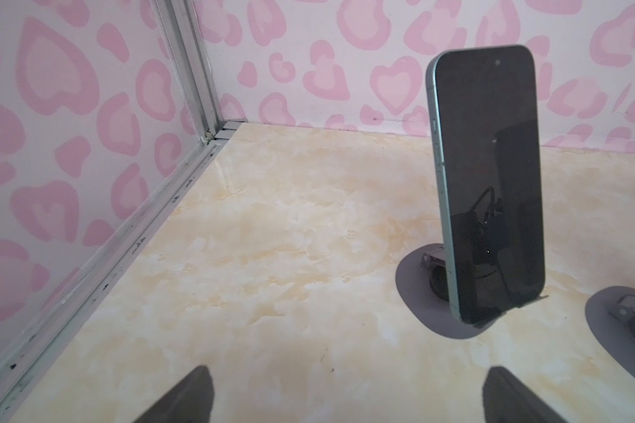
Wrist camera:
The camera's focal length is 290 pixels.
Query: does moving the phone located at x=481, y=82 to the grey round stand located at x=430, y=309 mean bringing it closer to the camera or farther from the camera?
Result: Farther.
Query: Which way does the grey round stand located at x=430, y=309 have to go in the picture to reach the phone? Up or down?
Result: Up.
